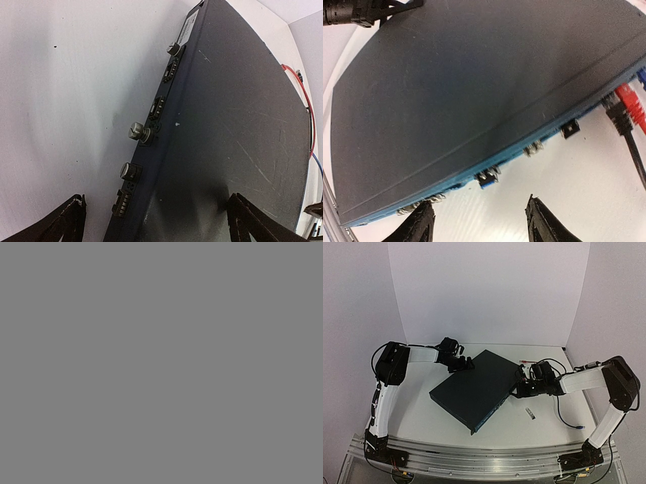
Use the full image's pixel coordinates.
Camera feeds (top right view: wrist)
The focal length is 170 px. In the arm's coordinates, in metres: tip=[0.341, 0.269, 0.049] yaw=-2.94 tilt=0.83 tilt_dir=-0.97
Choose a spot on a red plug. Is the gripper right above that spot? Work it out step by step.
Red plug: pixel (630, 100)
Spot straight below the gripper: (504, 196)
Gap right in the picture ≈ 0.106 m
Gap up in the picture ≈ 0.061 m
Picture right, in the arm's axes = (cos(yaw), sin(yaw)) = (cos(-2.94), sin(-2.94)) = (-0.980, -0.200)
Picture up, in the arm's axes = (-sin(yaw), cos(yaw)) = (0.200, -0.980)
Move = gap right × picture right + gap up × picture up = 0.106 × (-0.980, -0.200) + 0.061 × (0.200, -0.980) = (-0.092, -0.081) m
Goal = tip + move = (0.341, 0.269) + (-0.092, -0.081) = (0.249, 0.188) m
Distance to move = √((-0.092)² + (-0.081)²) = 0.123 m
Lined up (within 0.02 m)? 0.123 ≥ 0.02, so no
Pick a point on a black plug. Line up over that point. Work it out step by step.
Black plug: pixel (619, 117)
Spot straight below the gripper: (504, 196)
Gap right in the picture ≈ 0.095 m
Gap up in the picture ≈ 0.050 m
Picture right, in the arm's axes = (cos(yaw), sin(yaw)) = (cos(-2.94), sin(-2.94)) = (-0.980, -0.200)
Picture up, in the arm's axes = (-sin(yaw), cos(yaw)) = (0.200, -0.980)
Move = gap right × picture right + gap up × picture up = 0.095 × (-0.980, -0.200) + 0.050 × (0.200, -0.980) = (-0.083, -0.068) m
Goal = tip + move = (0.341, 0.269) + (-0.083, -0.068) = (0.258, 0.201) m
Distance to move = √((-0.083)² + (-0.068)²) = 0.107 m
Lined up to begin with (within 0.02 m)? 0.107 ≥ 0.02, so no
